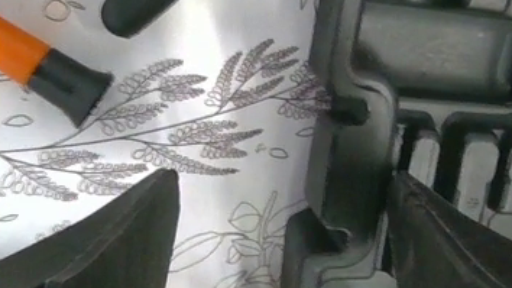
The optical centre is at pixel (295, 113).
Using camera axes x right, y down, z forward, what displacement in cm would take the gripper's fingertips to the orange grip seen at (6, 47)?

(-6.2, -3.3, -2.1)

